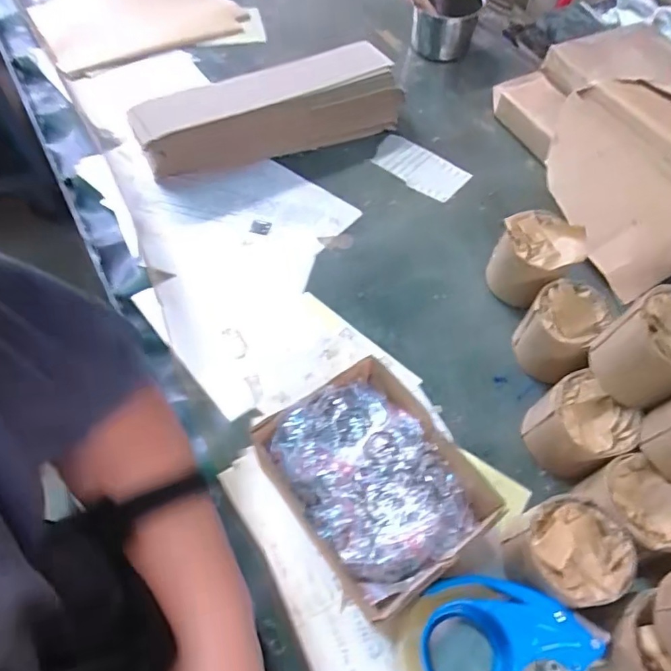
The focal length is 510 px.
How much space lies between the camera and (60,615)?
21.2 cm

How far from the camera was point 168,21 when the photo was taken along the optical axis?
1.102 meters

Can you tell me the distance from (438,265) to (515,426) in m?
0.241

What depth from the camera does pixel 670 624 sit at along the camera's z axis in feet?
1.278

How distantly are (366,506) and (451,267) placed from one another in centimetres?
36.9

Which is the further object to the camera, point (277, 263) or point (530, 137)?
point (530, 137)

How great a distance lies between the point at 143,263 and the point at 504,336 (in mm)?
473

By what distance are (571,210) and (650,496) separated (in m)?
0.409

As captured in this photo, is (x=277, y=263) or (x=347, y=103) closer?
(x=277, y=263)

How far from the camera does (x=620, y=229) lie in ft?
2.286

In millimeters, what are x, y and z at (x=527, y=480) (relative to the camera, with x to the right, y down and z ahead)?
(209, 159, 539)

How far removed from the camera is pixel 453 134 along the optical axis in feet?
2.833

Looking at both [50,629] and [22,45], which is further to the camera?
[22,45]

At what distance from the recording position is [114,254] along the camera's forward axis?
27.05 inches

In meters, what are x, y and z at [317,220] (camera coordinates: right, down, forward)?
(-0.025, -0.162, 0.737)

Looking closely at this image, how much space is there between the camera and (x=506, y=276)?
2.072 feet

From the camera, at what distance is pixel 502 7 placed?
1.567 metres

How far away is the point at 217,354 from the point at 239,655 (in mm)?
371

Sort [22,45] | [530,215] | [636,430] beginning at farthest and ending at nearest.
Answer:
[22,45] > [530,215] > [636,430]

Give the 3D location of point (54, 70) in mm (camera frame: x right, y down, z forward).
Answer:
(-476, -445, 893)

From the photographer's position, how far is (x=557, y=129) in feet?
2.512

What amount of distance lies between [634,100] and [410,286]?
481mm

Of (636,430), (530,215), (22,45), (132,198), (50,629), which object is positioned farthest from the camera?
(22,45)
